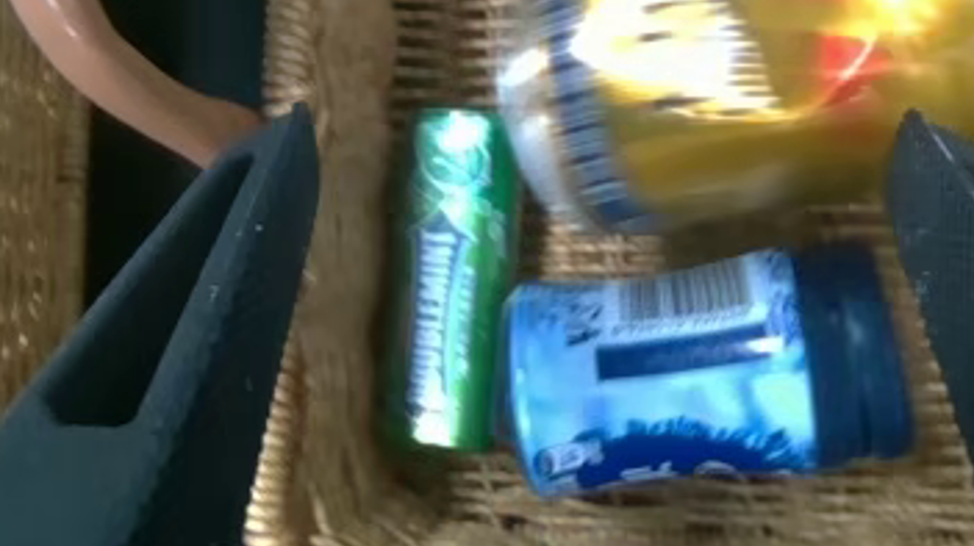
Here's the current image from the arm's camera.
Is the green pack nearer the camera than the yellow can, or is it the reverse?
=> the yellow can
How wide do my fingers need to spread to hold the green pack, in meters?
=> 0.030 meters
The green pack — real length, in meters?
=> 0.084 meters
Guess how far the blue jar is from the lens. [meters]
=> 0.187 meters
